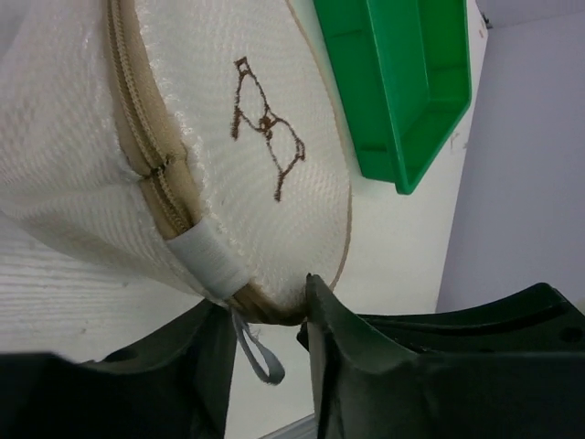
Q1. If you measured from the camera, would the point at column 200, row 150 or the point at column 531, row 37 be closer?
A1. The point at column 200, row 150

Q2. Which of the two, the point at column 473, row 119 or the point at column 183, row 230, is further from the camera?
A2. The point at column 473, row 119

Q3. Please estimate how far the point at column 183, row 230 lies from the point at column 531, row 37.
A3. Approximately 0.915 m

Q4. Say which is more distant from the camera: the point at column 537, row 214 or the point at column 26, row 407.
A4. The point at column 537, row 214

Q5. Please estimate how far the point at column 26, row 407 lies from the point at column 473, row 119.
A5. Approximately 0.892 m

